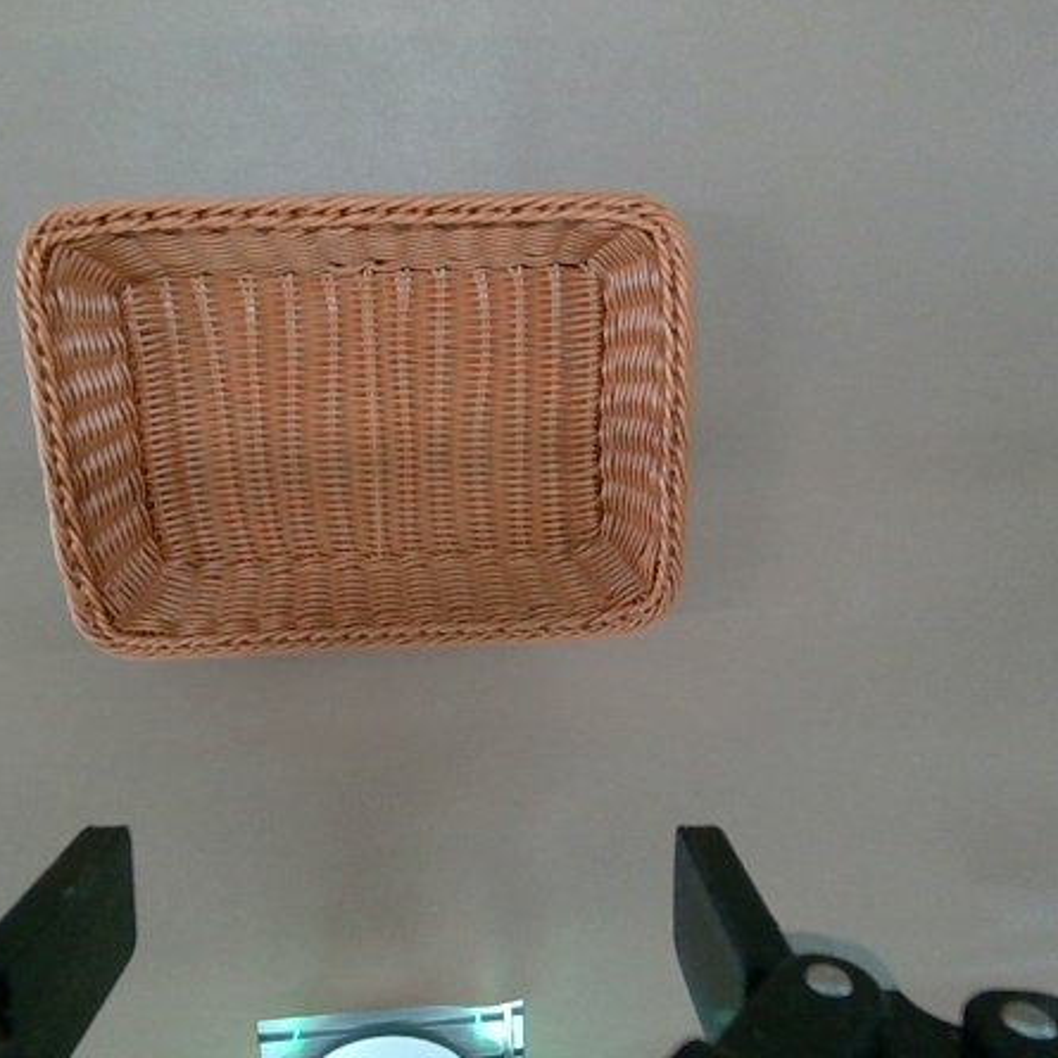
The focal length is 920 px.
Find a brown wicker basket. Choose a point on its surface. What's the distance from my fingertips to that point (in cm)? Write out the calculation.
Where the fingertips would meet: at (406, 846), depth ≈ 16.4 cm
Brown wicker basket: at (343, 422), depth ≈ 54.4 cm
Ahead = object depth - fingertip depth = 54.4 - 16.4 = 38.0 cm
Right of the fingertips ≈ -6.1 cm
Down from the fingertips ≈ -10.7 cm
Straight-line distance = √(ahead² + right² + down²) = √(38.0² + (-6.1)² + (-10.7)²) = 39.9 cm
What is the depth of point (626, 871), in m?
0.646
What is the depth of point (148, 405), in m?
0.532
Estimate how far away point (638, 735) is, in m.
0.618
